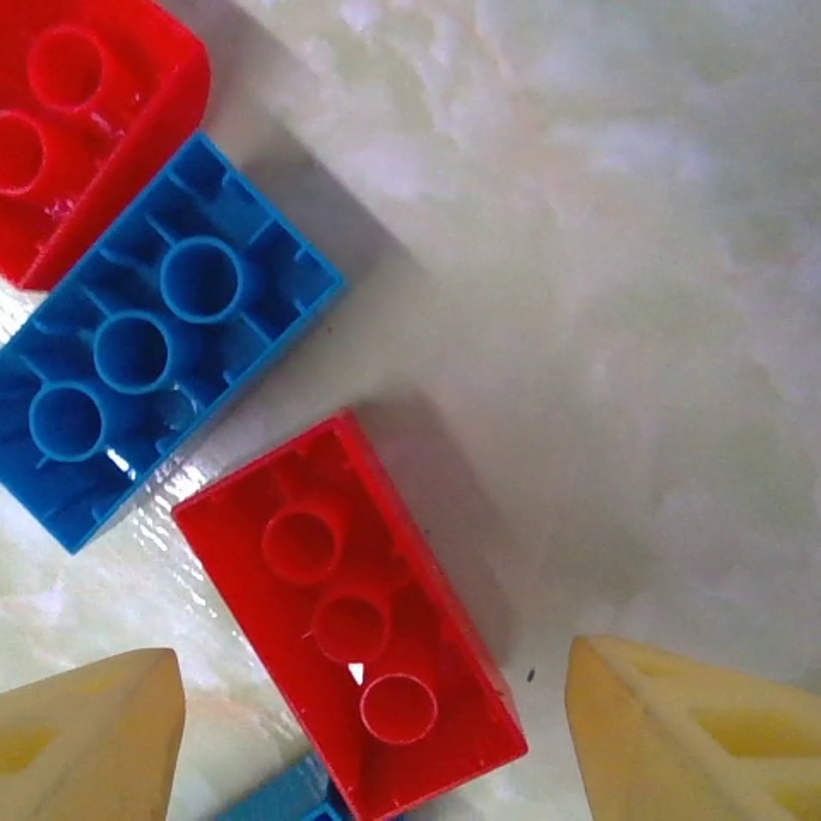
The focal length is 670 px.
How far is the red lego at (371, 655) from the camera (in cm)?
11.1
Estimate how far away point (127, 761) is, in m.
0.074
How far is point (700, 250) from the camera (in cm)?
11.9
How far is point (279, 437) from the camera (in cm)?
12.8
